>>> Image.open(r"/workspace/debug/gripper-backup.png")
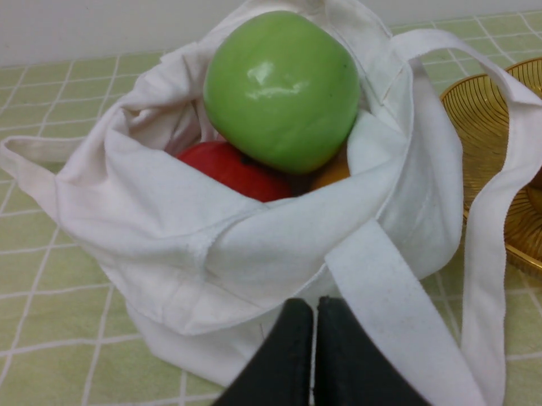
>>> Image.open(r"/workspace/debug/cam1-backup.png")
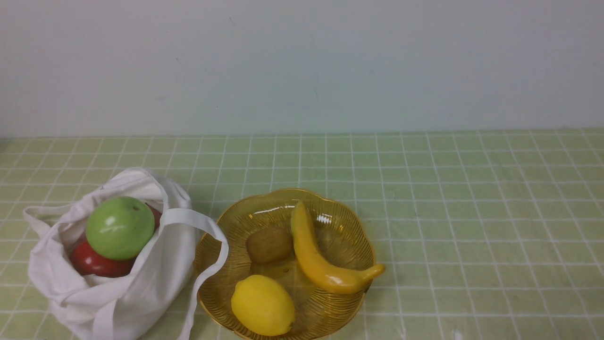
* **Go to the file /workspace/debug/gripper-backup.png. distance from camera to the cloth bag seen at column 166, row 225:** 0.217 metres
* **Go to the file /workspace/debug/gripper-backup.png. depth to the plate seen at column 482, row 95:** 0.382 metres
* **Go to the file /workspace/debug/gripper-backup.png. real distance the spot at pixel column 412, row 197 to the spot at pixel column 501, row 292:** 0.083 metres
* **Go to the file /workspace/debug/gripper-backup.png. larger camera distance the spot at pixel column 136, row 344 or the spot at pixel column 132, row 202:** the spot at pixel column 136, row 344
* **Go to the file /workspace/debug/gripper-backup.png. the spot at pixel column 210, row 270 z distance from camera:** 0.206 metres
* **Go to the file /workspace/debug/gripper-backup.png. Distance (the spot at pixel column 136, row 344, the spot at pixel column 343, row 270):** 0.150 metres
